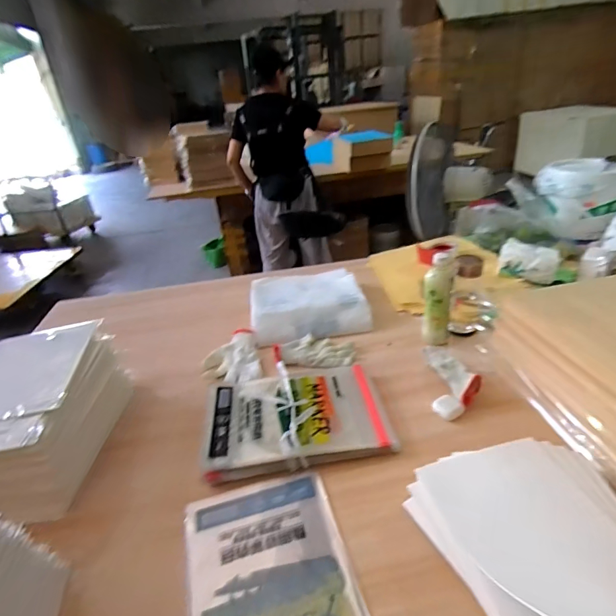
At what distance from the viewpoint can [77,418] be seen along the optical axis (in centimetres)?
69.8

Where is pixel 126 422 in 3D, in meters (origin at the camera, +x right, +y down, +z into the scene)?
(-0.375, 0.236, 0.834)

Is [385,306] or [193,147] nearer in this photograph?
[385,306]

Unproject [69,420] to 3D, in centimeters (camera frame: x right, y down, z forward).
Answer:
(-40.2, 19.0, 67.9)

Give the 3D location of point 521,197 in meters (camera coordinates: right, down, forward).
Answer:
(0.661, -0.343, 1.250)

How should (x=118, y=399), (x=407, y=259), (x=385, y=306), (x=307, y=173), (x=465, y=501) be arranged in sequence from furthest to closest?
(x=307, y=173) → (x=407, y=259) → (x=385, y=306) → (x=118, y=399) → (x=465, y=501)

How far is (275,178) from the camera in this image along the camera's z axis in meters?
2.227

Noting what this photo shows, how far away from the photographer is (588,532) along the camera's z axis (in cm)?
49.2

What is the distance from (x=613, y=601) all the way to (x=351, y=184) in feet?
7.806

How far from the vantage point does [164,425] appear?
0.843 m

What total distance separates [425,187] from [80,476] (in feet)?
4.600

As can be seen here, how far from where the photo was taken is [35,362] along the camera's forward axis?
1.020 metres

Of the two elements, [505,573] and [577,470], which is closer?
[505,573]

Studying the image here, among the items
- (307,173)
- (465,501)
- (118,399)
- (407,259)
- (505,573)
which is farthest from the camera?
(307,173)

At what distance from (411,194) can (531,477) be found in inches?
40.98

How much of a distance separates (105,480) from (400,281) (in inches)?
35.58

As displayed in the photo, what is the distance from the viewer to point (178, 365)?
1.054m

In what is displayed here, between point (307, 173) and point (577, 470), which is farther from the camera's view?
point (307, 173)

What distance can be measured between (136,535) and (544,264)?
45.25 inches

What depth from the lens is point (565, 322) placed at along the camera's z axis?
72.7cm

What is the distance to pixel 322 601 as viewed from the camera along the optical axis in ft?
1.654

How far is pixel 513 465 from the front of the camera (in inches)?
22.57

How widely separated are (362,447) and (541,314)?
0.415 m
